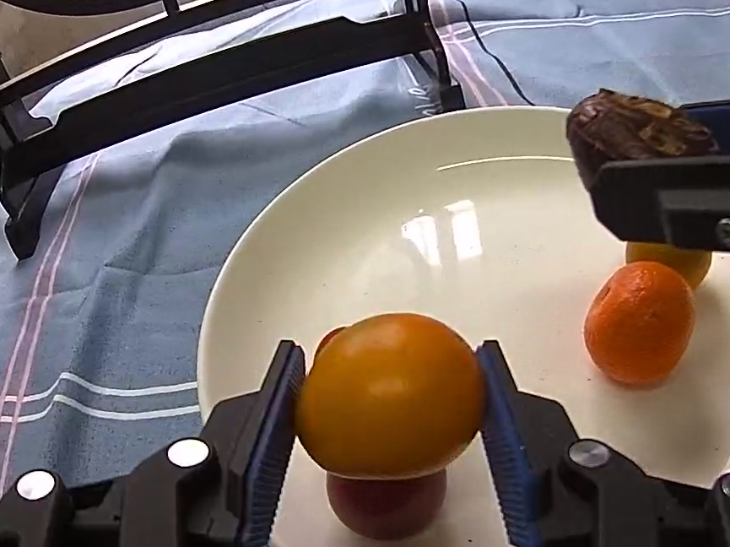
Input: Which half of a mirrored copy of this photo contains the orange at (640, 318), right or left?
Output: left
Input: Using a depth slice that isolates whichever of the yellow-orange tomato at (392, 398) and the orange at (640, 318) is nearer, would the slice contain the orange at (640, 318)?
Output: no
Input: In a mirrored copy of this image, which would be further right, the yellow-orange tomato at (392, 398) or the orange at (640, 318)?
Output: the yellow-orange tomato
